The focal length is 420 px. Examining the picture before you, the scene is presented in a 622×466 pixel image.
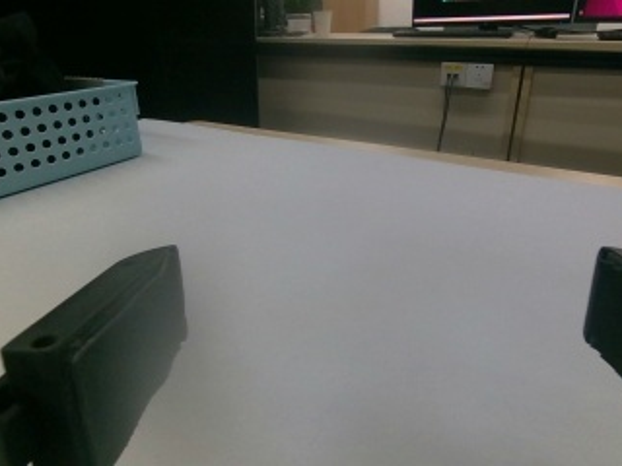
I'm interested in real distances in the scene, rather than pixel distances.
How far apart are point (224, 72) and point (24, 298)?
1.229 metres

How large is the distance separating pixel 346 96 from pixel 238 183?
50.77 inches

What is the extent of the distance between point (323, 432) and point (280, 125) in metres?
1.730

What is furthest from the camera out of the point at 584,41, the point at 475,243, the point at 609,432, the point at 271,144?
the point at 584,41

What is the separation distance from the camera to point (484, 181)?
406mm

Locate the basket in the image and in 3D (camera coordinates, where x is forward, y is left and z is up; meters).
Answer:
(30, 140), at (0.418, 0.263, 0.087)

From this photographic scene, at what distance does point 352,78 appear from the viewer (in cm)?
156.6

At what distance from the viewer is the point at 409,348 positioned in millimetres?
208

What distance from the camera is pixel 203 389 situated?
195 millimetres

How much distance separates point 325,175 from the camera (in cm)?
43.8

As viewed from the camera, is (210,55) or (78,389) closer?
(78,389)

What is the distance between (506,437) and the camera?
160 mm

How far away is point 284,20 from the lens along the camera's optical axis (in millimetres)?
1784

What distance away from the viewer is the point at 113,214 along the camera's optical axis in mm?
373

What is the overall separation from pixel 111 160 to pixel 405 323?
0.404 m

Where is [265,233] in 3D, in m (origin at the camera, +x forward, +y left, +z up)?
(0.326, 0.034, -0.001)

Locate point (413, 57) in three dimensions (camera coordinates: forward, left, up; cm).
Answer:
(142.9, -35.3, 60.7)

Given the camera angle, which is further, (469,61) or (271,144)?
(469,61)
